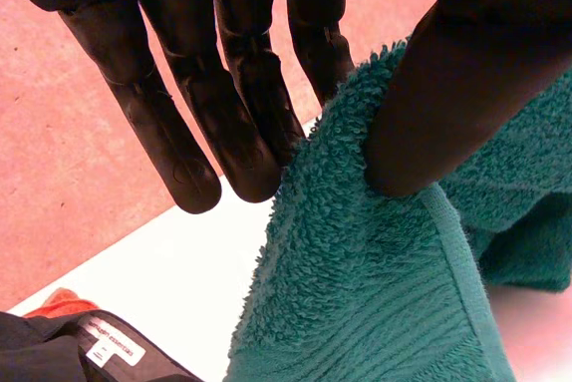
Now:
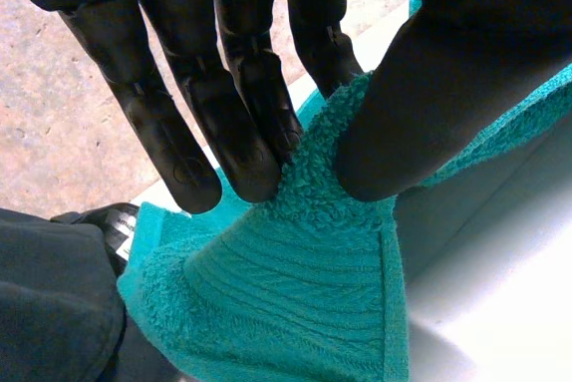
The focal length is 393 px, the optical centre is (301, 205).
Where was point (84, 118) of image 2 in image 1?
[51, 181]
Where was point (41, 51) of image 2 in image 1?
[17, 117]
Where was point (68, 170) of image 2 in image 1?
[29, 229]
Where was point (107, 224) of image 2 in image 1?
[78, 327]
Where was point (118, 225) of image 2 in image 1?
[89, 328]
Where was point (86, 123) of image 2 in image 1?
[53, 185]
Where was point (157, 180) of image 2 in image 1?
[118, 239]
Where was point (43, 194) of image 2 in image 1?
[0, 252]
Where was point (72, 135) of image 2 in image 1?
[37, 196]
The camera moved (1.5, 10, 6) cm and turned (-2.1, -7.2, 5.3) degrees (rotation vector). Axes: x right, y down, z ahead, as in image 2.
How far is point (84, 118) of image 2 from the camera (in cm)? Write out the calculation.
In image 1: (51, 181)
Lens distortion: small
With the camera's turn undone = (51, 181) rotated by (2.1, 7.2, -5.3) degrees = (113, 188)
Disparity in y = 188 - 118 = 70 px
Pixels from centre = 188 - 205 = -17 px
Depth = (focal length * move down - pixels from centre * move ahead) / disparity = (393 * 10 - (-17) * 6) / 70 = (3930 - (-102)) / 70 = 4032 / 70 = 57.6 cm
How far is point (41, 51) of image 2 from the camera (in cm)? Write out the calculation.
In image 1: (17, 117)
Lens distortion: small
With the camera's turn undone = (17, 117) rotated by (2.1, 7.2, -5.3) degrees = (78, 132)
Disparity in y = 132 - 51 = 81 px
Pixels from centre = 132 - 205 = -73 px
Depth = (focal length * move down - pixels from centre * move ahead) / disparity = (393 * 10 - (-73) * 6) / 81 = (3930 - (-438)) / 81 = 4368 / 81 = 53.9 cm
